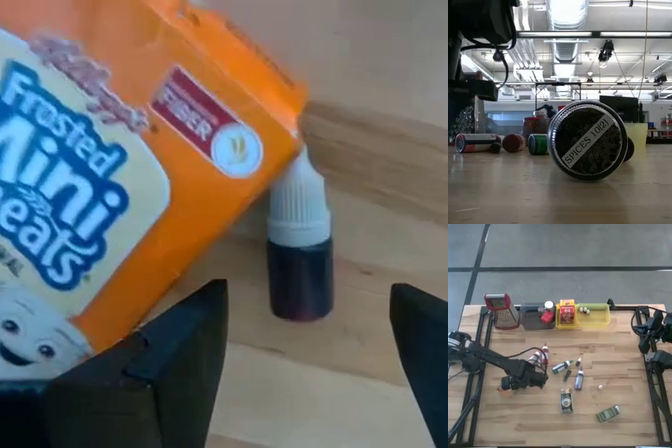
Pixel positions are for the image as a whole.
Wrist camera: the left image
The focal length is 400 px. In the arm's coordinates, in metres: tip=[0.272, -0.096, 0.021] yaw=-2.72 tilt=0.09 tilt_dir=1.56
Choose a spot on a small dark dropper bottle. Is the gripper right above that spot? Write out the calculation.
Small dark dropper bottle: pixel (297, 249)
Where the gripper would land: (310, 295)
Offset right in the image: about -0.003 m
Offset up in the image: about 0.015 m
Image right, in the arm's axes = (cos(yaw), sin(yaw)) = (cos(-2.72), sin(-2.72)) = (-0.912, -0.409)
Image up, in the arm's axes = (-sin(yaw), cos(yaw)) = (0.409, -0.912)
Move = offset right * image right + offset up * image up = -0.003 * (-0.912, -0.409) + 0.015 * (0.409, -0.912) = (0.009, -0.012) m
Goal = tip + move = (0.272, -0.096) + (0.009, -0.012) = (0.281, -0.108) m
Length of the move = sqrt(0.009^2 + (-0.012)^2) = 0.015 m
Lined up (within 0.02 m)? 0.015 < 0.02, so yes
